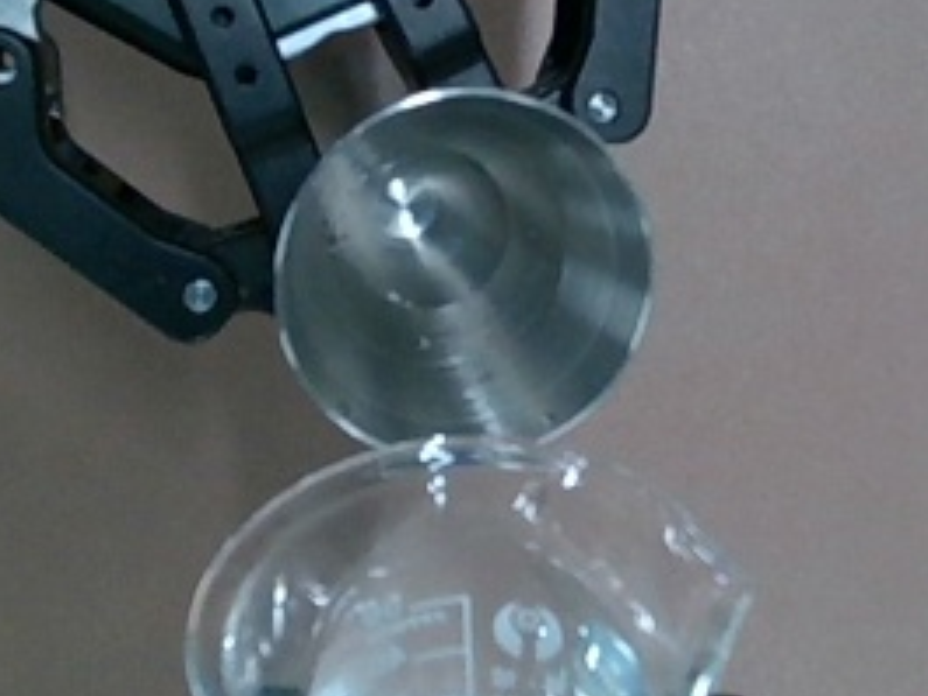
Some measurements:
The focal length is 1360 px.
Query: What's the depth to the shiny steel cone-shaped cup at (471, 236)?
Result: ~6.2 in
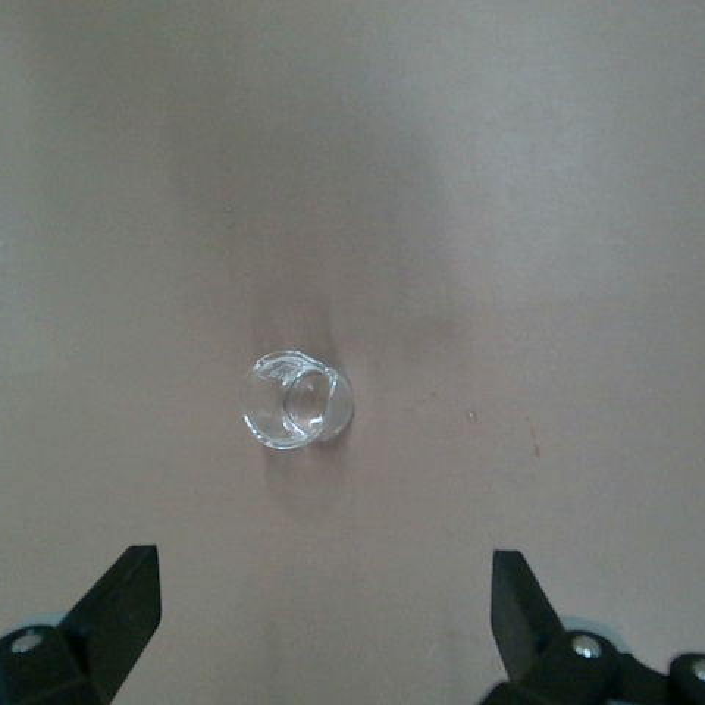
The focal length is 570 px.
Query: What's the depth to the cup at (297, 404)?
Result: ~13.3 in
